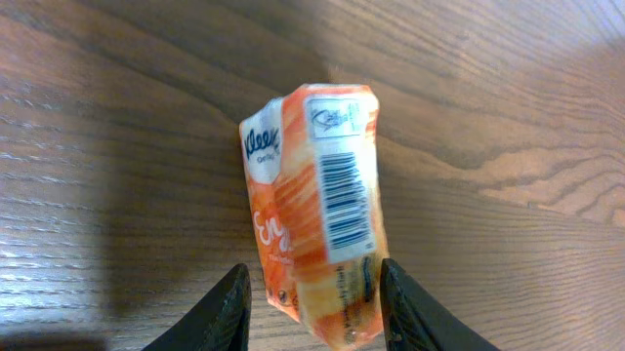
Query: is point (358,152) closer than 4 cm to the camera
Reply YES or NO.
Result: NO
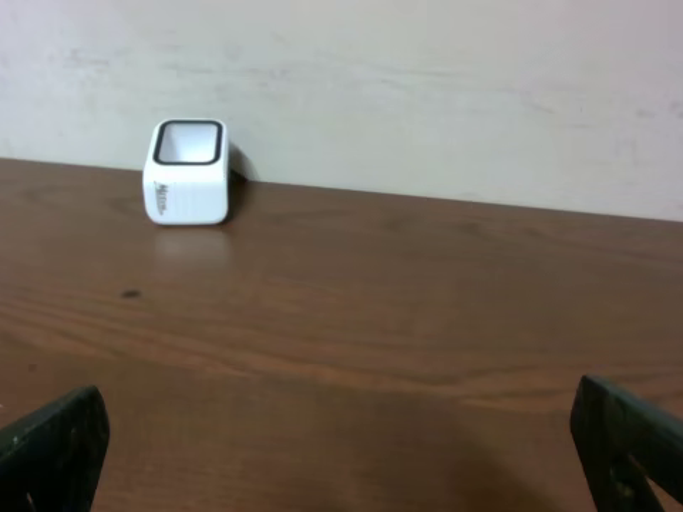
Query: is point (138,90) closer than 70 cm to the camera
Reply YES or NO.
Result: YES
